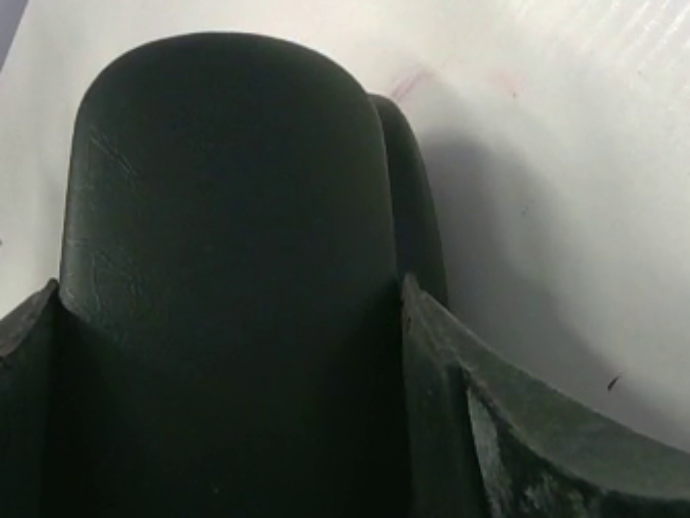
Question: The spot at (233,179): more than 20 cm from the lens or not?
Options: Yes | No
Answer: No

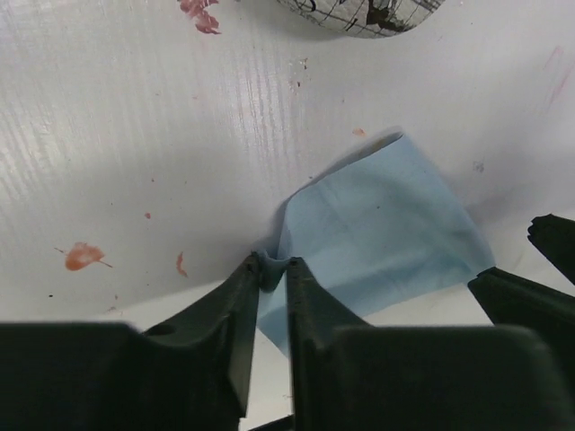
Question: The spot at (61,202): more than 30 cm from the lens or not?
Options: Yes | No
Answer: No

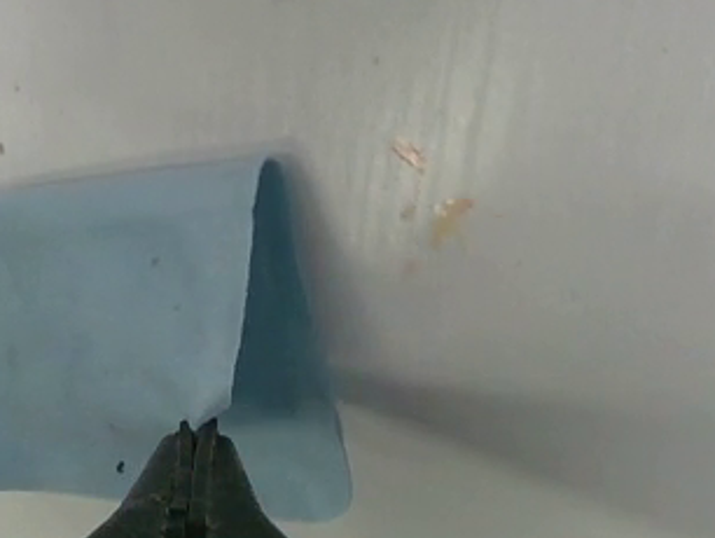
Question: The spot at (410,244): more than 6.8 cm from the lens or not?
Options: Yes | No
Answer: Yes

